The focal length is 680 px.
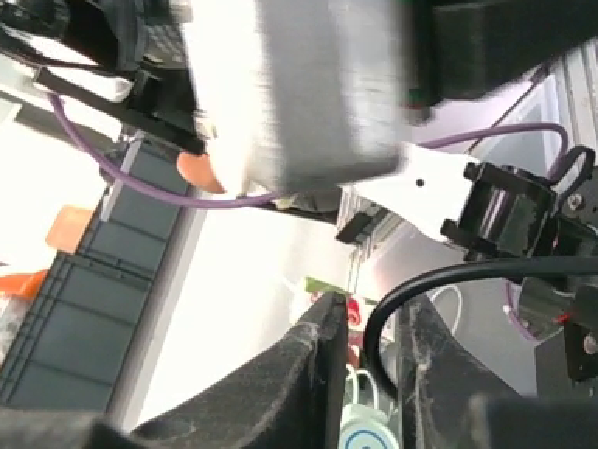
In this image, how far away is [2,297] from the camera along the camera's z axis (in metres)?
2.403

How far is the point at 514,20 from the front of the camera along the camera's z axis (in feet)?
0.477

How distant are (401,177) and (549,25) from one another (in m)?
0.352

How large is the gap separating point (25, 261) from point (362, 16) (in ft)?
8.632

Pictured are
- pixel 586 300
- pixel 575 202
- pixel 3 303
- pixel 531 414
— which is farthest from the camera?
pixel 3 303

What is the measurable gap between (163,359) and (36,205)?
792 millimetres

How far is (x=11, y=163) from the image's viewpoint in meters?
2.728

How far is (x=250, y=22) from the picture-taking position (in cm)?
9.7

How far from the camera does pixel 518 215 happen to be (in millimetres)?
492

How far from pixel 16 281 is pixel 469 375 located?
8.353ft

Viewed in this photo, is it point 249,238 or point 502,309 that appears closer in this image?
point 502,309

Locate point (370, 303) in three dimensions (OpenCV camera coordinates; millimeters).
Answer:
(99, 107, 906)

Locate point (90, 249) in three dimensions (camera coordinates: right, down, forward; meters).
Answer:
(-0.716, 0.087, 2.500)

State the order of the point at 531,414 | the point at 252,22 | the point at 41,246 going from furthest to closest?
the point at 41,246, the point at 252,22, the point at 531,414

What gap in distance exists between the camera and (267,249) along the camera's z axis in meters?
2.703

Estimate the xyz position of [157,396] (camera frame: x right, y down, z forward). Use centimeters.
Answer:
(-45.1, 56.5, 230.0)

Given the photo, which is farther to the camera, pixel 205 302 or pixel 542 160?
pixel 205 302

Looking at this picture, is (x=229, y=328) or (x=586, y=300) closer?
(x=586, y=300)

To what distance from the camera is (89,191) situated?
2774mm

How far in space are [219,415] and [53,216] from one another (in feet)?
8.936

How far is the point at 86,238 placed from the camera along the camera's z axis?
2.519m

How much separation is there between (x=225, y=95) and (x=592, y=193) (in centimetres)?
55.5

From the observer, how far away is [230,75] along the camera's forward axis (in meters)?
0.105
